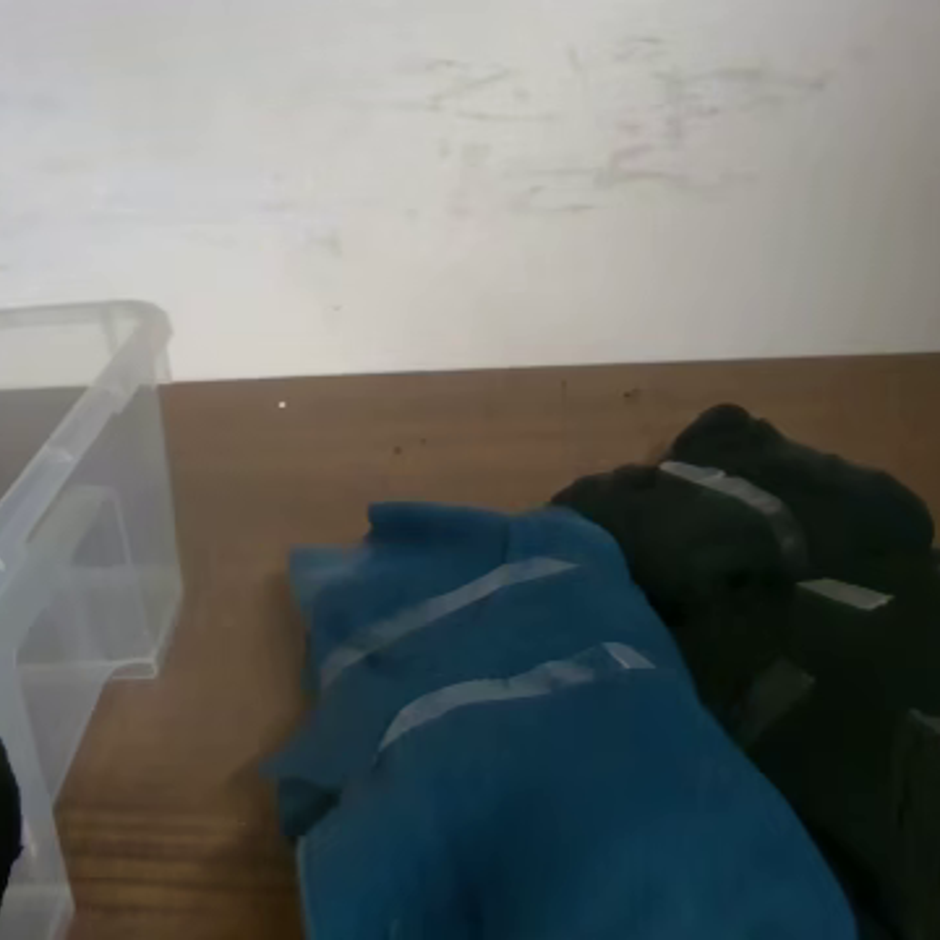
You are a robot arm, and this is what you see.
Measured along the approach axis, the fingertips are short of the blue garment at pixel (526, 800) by 8 centimeters.
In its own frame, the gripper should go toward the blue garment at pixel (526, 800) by 3 centimeters to the right and 8 centimeters down.
